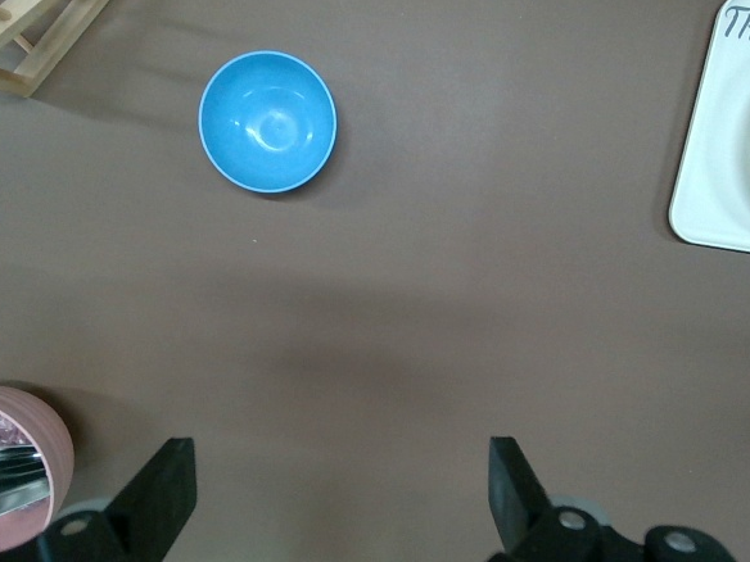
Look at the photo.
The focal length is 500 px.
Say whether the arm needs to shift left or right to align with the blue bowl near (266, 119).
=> left
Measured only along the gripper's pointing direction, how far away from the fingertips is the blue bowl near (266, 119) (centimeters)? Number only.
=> 36.8
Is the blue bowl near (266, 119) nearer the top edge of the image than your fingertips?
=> yes
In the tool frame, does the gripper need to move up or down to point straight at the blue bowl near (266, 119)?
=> up
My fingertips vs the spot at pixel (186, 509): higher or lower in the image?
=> higher
